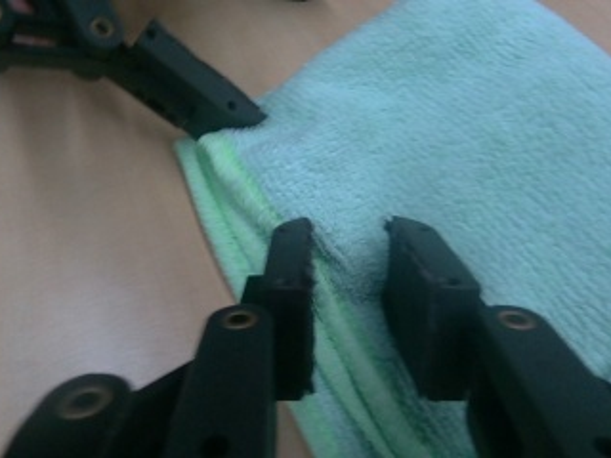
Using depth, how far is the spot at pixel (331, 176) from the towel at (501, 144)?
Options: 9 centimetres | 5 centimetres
5 centimetres
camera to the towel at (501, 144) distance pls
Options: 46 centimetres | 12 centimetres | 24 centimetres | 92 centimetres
12 centimetres
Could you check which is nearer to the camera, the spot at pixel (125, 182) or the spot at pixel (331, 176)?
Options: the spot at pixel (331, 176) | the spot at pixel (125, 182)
the spot at pixel (331, 176)
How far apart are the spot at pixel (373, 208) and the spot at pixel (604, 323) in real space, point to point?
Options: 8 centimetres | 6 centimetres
6 centimetres
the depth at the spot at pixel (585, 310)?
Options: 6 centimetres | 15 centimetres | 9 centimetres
9 centimetres
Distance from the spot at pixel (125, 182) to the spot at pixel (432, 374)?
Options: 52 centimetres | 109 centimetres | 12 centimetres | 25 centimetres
12 centimetres
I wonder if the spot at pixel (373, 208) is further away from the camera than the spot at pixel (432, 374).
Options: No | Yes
Yes
